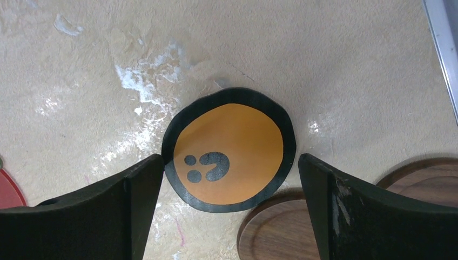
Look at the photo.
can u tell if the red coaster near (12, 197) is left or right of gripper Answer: left
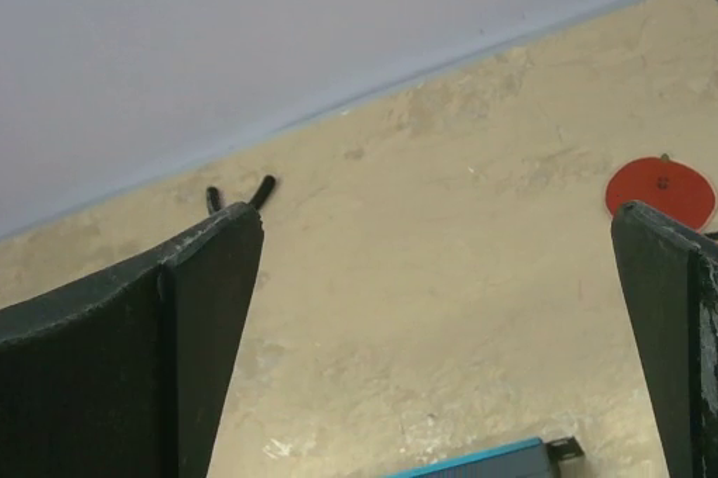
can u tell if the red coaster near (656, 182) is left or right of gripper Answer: right
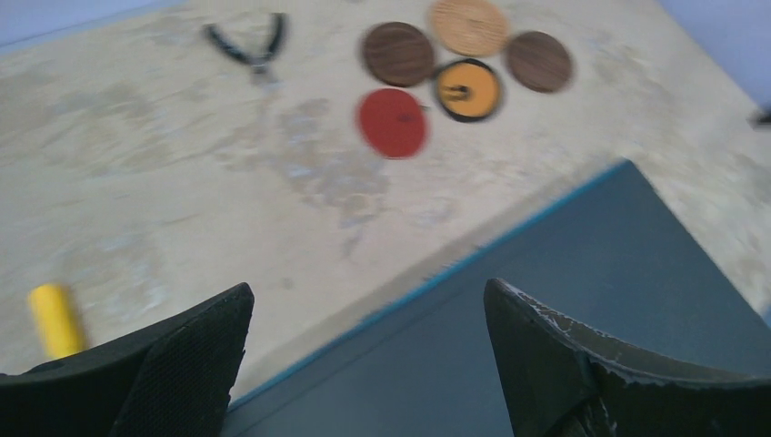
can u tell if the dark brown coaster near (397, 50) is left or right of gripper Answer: right
